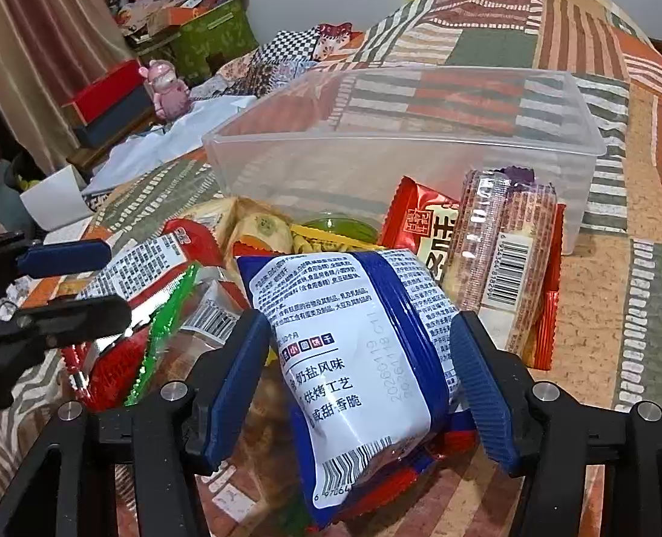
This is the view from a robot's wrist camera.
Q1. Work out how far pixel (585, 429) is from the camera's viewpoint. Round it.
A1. Its depth is about 0.06 m.

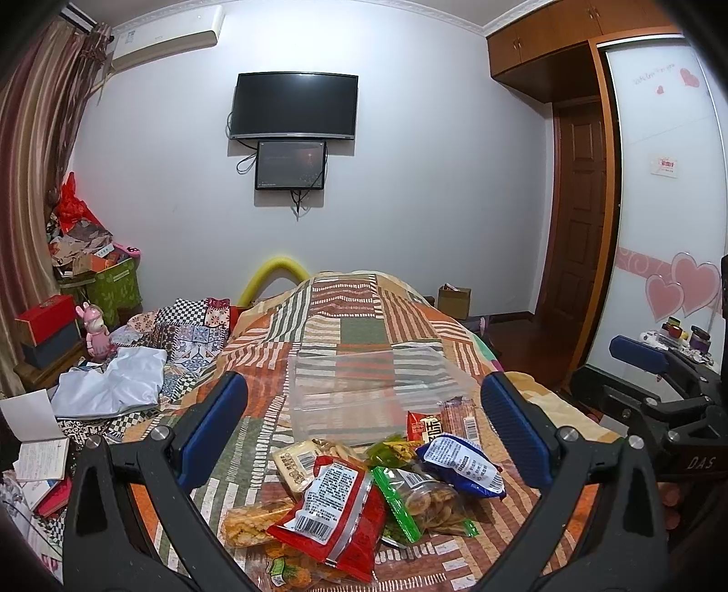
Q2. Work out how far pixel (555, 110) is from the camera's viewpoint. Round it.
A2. Its depth is about 1.60 m.

